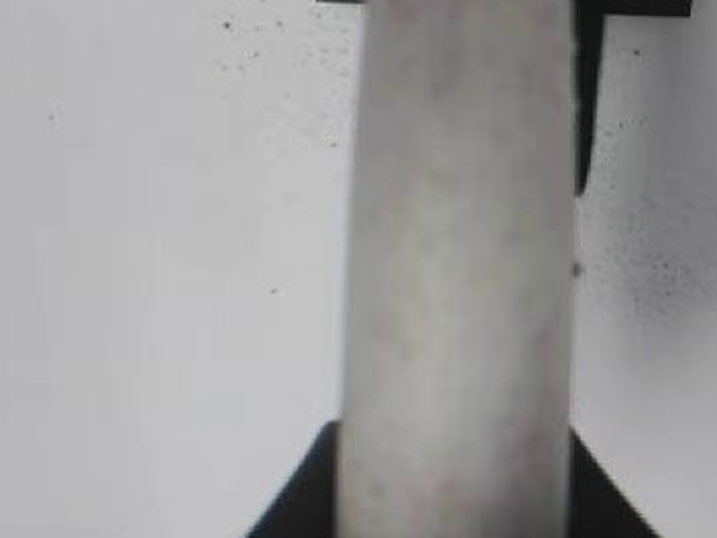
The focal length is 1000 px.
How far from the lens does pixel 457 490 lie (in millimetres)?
75

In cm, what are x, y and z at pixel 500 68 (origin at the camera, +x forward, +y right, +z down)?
(6.9, 1.0, -1.4)

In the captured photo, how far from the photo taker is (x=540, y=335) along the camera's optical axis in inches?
2.90

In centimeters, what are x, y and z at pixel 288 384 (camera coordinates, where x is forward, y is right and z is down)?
(26.1, -1.8, 3.0)

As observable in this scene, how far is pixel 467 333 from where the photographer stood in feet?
0.237

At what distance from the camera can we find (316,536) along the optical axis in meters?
0.090

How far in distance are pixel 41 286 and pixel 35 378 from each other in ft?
0.091

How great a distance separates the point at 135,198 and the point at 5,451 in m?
0.088

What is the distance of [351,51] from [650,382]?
0.109m

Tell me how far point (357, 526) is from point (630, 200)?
0.535 ft

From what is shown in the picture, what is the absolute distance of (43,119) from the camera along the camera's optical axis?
9.39 inches

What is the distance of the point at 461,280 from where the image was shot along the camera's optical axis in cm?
7.1

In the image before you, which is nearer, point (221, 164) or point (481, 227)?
point (481, 227)

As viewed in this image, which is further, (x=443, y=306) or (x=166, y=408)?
(x=166, y=408)

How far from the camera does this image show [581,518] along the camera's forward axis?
0.091 meters

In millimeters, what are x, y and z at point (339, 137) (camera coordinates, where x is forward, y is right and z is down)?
(230, -4, -30)

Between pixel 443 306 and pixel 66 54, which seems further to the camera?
pixel 66 54

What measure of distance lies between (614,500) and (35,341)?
20.2cm

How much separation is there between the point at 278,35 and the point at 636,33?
0.253 ft

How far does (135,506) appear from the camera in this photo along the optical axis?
28.6cm

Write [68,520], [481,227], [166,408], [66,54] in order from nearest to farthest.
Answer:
[481,227]
[66,54]
[166,408]
[68,520]

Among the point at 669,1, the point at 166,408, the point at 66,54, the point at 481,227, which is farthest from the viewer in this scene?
the point at 166,408

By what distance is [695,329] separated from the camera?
237mm
